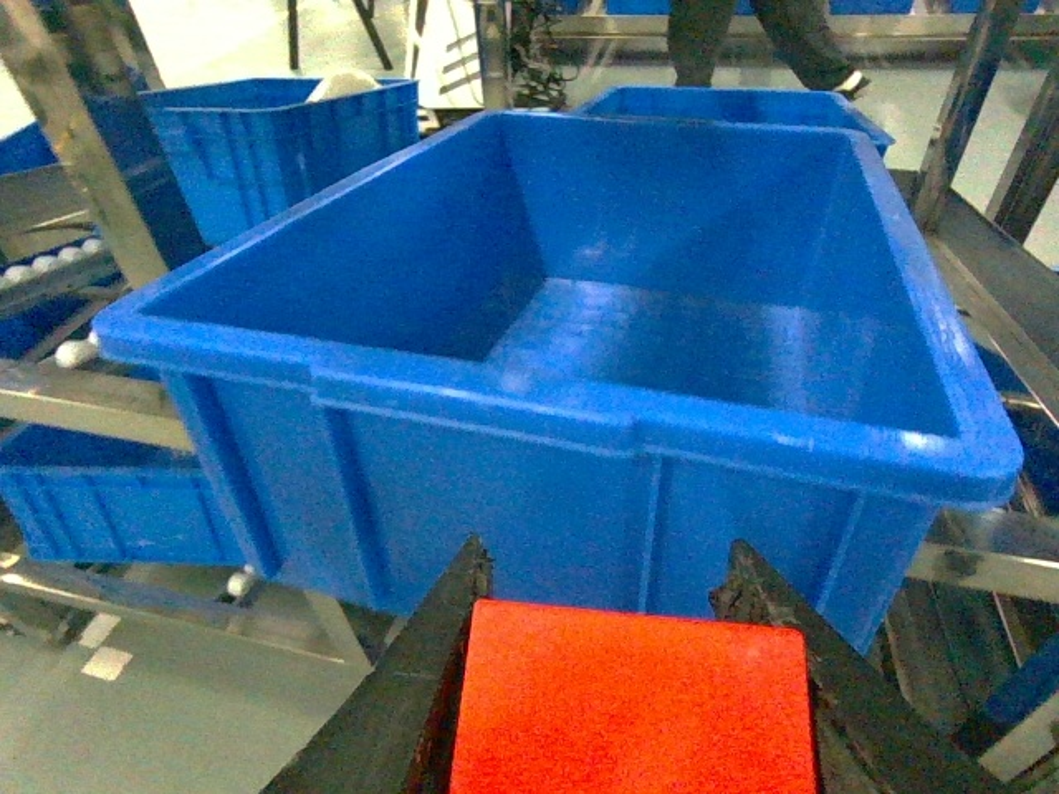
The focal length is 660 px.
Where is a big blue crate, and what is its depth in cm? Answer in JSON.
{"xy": [563, 316], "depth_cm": 65.5}
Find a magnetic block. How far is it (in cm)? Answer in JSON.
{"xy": [637, 703], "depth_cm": 6.4}
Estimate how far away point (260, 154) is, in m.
0.742
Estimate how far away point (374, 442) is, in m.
0.266
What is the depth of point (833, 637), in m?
0.074
